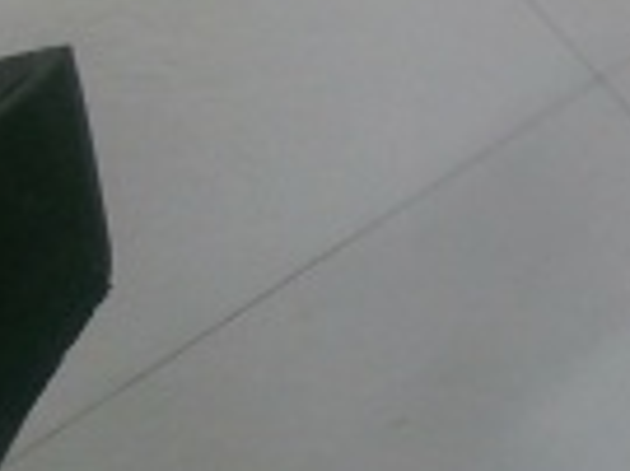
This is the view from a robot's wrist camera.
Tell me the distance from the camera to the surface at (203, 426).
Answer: 17.3 centimetres, roughly.
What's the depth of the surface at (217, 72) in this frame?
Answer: Estimated at 20.0 centimetres.
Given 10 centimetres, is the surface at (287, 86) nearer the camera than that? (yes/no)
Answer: no
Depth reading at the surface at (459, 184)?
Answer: It's about 19.2 centimetres away.
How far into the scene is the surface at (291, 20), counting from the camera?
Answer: Roughly 20.6 centimetres.
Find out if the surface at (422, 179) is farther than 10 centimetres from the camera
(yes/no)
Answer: yes
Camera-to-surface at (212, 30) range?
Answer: That's 20.4 centimetres.
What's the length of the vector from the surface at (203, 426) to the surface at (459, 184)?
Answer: 6.3 centimetres
